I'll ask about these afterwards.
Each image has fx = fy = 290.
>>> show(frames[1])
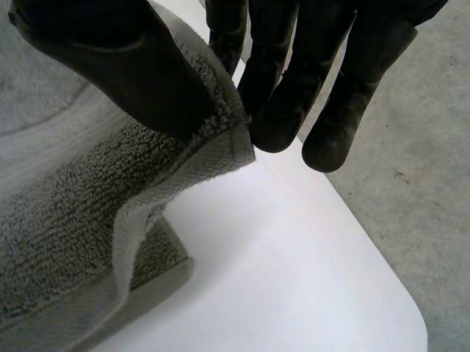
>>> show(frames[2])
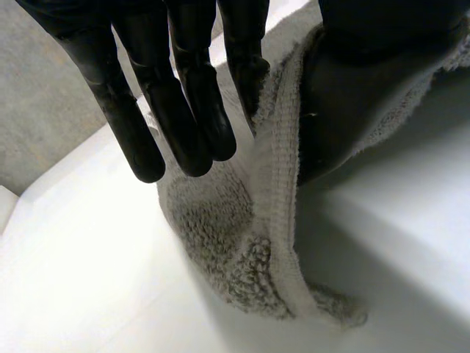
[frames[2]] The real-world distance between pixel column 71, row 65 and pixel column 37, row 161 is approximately 21.2 centimeters.
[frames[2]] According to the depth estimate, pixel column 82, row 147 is 58.6 centimeters from the camera.
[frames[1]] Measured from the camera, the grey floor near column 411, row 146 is 47.2 centimeters away.
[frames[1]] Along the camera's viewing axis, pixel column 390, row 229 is 51.5 centimeters out.
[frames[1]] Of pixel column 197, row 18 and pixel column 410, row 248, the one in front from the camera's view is pixel column 410, row 248.
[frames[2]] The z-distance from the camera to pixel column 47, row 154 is 59.7 centimeters.
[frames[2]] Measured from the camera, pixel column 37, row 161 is 59.4 centimeters away.
